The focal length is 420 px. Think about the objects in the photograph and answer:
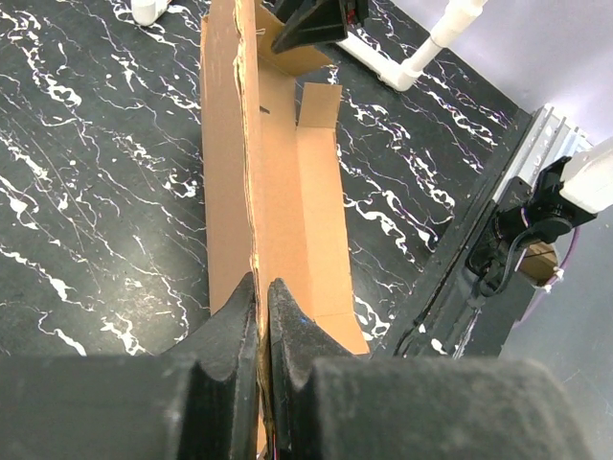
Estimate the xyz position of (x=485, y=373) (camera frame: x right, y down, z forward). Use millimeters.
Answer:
(14, 11, 34)

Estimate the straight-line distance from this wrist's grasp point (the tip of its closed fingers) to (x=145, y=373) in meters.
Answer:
0.117

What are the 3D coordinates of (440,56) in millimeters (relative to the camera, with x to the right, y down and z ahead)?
(236, -310, 759)

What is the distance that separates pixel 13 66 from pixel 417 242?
59.5 centimetres

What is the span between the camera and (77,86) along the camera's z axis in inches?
20.45

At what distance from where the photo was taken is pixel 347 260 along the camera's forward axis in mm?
520

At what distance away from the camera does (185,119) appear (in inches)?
21.90

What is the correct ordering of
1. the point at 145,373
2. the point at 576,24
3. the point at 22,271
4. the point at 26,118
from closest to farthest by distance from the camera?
the point at 145,373, the point at 22,271, the point at 26,118, the point at 576,24

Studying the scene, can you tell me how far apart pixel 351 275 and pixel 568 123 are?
0.551m

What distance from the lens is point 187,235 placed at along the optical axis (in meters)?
0.508

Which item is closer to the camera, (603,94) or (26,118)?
(26,118)

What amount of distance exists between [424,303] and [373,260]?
3.75 inches

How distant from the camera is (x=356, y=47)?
0.669 metres

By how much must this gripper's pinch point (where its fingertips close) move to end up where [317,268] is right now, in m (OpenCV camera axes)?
(0.027, 0.027, 0.348)

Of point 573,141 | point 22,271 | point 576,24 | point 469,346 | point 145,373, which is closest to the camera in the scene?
point 145,373

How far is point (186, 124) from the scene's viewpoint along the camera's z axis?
555 mm

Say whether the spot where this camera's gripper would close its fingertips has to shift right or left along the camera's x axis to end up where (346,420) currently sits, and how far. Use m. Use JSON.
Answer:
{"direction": "right", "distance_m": 0.018}

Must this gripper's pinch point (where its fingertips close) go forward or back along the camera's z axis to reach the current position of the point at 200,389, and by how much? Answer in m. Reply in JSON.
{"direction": "back", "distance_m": 0.109}

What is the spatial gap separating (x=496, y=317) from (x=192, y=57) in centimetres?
58.1

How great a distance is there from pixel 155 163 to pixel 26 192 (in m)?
0.155

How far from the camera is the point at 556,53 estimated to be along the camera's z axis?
723 mm

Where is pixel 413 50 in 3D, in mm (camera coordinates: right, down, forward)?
(185, -314, 742)

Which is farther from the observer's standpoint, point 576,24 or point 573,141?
point 573,141

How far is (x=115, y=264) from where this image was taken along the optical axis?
0.468 metres

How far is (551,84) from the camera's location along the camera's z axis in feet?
2.523

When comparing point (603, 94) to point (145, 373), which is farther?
point (603, 94)

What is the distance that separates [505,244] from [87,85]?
25.14 inches
